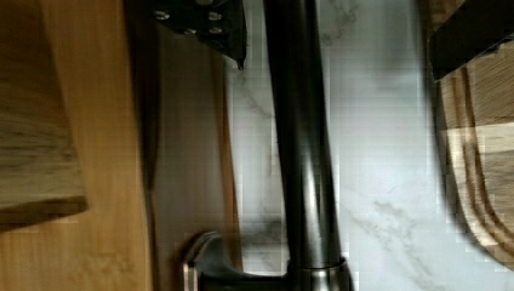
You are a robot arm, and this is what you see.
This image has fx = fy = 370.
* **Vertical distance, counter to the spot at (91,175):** 12.8 centimeters
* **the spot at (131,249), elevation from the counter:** 12.7 centimeters
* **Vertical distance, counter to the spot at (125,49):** 12.7 centimeters
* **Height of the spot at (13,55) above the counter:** 14.2 centimeters
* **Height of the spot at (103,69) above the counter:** 12.8 centimeters
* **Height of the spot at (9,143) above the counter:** 15.2 centimeters
